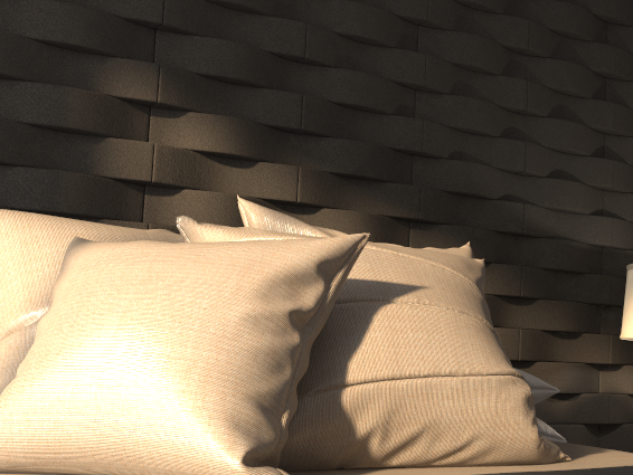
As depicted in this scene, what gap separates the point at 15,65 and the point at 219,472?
140 cm

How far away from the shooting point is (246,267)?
1.45 metres

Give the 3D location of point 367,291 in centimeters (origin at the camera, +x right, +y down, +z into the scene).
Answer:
(9, 9, 165)

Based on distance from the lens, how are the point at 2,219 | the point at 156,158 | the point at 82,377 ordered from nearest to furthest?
the point at 82,377 < the point at 2,219 < the point at 156,158

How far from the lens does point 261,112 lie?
2.66m

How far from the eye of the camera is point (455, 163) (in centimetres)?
295

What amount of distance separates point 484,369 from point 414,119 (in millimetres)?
1388

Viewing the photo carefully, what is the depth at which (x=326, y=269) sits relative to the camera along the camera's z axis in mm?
1511

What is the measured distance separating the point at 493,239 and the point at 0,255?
164 cm

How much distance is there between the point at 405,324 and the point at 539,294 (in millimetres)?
1579

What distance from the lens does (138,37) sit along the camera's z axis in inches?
99.6

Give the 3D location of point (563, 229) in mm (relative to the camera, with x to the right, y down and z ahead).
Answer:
(814, -27, 3184)

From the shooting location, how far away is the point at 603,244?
3.23m

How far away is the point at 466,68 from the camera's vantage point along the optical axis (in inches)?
119

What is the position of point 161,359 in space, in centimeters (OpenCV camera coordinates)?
(-20, 16, 134)

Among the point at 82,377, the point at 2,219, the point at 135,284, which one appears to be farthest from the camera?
the point at 2,219

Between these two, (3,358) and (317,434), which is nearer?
(317,434)

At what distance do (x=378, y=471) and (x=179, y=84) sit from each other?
52.2 inches

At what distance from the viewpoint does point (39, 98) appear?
238 cm

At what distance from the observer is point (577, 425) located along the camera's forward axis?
123 inches

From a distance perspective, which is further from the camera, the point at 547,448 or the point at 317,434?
the point at 547,448

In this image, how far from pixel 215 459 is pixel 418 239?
1711mm

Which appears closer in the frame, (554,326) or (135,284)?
(135,284)
